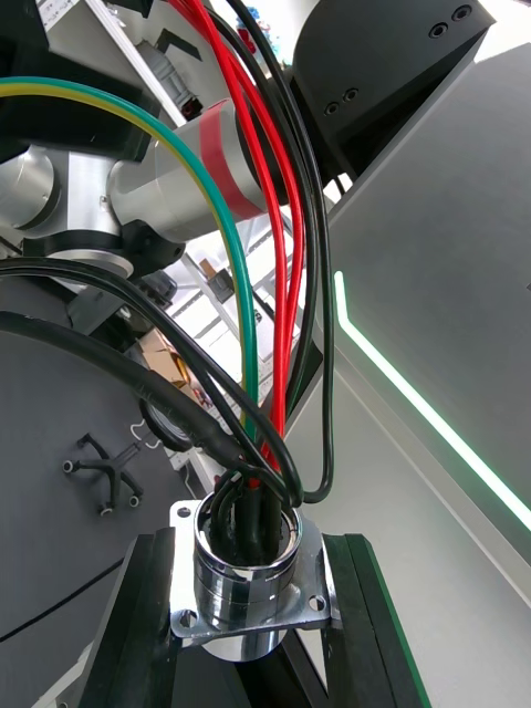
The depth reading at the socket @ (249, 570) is 4 in.
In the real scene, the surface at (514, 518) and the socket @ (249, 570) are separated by 3 in, point to point.
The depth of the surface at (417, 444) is 6 in.
